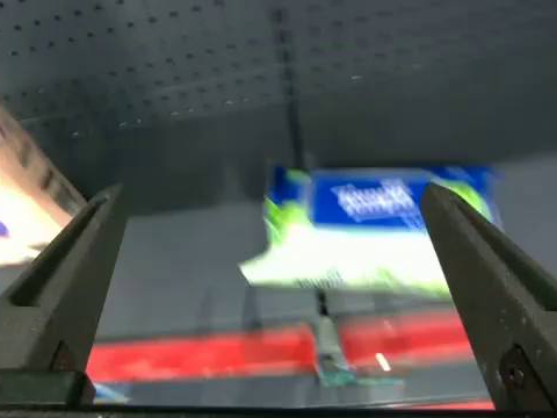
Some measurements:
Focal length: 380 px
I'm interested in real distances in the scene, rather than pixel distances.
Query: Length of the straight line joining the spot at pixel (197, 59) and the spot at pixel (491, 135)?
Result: They're about 320 mm apart.
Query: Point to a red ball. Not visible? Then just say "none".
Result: none
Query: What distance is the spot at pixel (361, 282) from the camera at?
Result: The camera is 303 mm from the spot at pixel (361, 282).
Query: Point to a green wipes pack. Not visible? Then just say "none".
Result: (378, 226)
